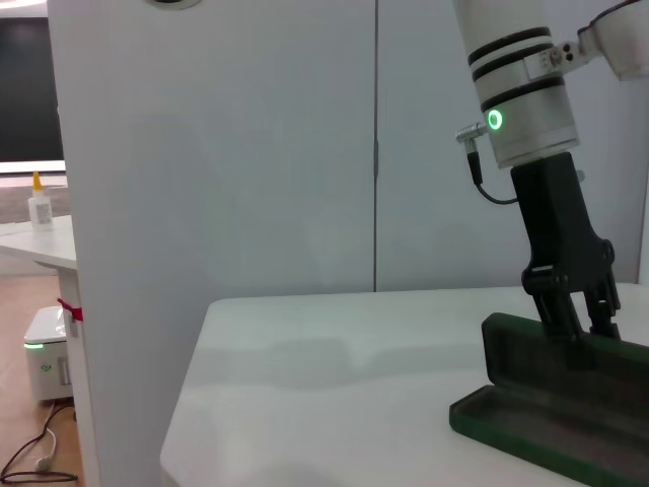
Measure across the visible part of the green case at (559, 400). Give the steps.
Real span ~ 8.7 cm
Edges: (544, 467), (573, 344)
Apparent span = sqrt((573 - 544)**2 + (467 - 344)**2) = 126 px
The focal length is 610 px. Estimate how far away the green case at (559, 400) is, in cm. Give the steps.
Depth = focal length * real span / apparent span = 610 * 8.7 / 126 = 42.1 cm
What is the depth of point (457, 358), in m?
0.606
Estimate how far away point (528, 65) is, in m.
0.399
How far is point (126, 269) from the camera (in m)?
0.780
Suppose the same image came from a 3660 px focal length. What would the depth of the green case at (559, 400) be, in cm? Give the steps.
Depth = focal length * real span / apparent span = 3660 * 8.7 / 126 = 252.7 cm
